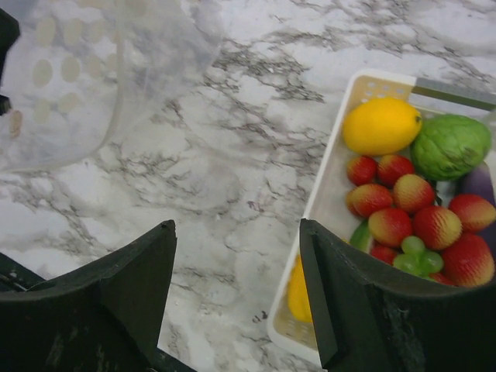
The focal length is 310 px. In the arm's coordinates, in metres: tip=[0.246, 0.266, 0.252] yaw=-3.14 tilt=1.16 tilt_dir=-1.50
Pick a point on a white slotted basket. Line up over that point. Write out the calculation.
White slotted basket: at (291, 335)
Spot straight below the gripper: (276, 257)
Gap right in the picture ≈ 0.017 m
Gap up in the picture ≈ -0.076 m
Picture right, in the arm's axes = (cos(yaw), sin(yaw)) = (cos(-3.14), sin(-3.14)) = (-1.000, -0.002)
Picture up, in the arm's axes = (-sin(yaw), cos(yaw)) = (0.002, -1.000)
Move = gap right * picture right + gap up * picture up = 0.017 * (-1.000, -0.002) + (-0.076) * (0.002, -1.000) = (-0.017, 0.076) m
New position = tip + move = (0.246, 0.266) + (-0.017, 0.076) = (0.229, 0.342) m
Length of the move = sqrt((-0.017)^2 + 0.076^2) = 0.078 m
Lined up before the move (within 0.02 m)? 0.078 >= 0.02, so no
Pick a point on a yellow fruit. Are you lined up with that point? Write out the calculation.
Yellow fruit: at (383, 125)
Spot straight below the gripper: (276, 257)
Gap right in the picture ≈ 0.121 m
Gap up in the picture ≈ 0.126 m
Picture right, in the arm's axes = (cos(yaw), sin(yaw)) = (cos(-3.14), sin(-3.14)) = (-1.000, -0.002)
Picture up, in the arm's axes = (-sin(yaw), cos(yaw)) = (0.002, -1.000)
Move = gap right * picture right + gap up * picture up = 0.121 * (-1.000, -0.002) + 0.126 * (0.002, -1.000) = (-0.121, -0.126) m
New position = tip + move = (0.246, 0.266) + (-0.121, -0.126) = (0.125, 0.140) m
Length of the move = sqrt((-0.121)^2 + (-0.126)^2) = 0.175 m
Lined up (within 0.02 m)? 0.175 >= 0.02, so no
